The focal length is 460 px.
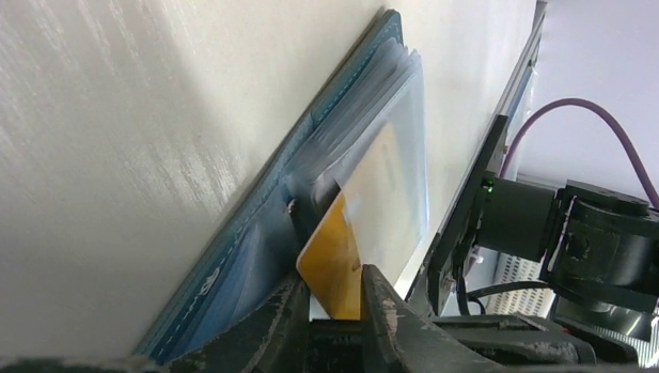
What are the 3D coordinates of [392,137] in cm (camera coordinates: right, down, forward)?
(2.1, -1.6, 15.3)

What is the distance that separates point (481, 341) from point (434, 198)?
0.17 m

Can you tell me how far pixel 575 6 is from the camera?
0.55 meters

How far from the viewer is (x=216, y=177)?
0.11 m

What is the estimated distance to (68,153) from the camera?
2.89 inches

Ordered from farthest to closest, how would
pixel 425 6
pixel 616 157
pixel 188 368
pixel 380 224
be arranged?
pixel 616 157 → pixel 425 6 → pixel 380 224 → pixel 188 368

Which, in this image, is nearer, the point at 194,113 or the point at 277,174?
the point at 194,113

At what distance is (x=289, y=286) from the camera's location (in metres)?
0.12

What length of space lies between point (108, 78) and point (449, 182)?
0.27 metres

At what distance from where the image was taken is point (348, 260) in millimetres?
151

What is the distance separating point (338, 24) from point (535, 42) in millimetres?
494

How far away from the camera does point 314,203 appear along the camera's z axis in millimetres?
130

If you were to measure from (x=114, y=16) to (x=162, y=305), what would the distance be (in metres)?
0.06

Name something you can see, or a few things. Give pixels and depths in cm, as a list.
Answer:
- orange credit card [333, 258]: 14.1 cm

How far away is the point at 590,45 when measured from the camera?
57.3 cm

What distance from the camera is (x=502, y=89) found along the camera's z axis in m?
0.43

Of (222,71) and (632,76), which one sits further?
(632,76)

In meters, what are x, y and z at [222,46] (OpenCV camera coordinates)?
(-0.022, -0.029, 0.098)
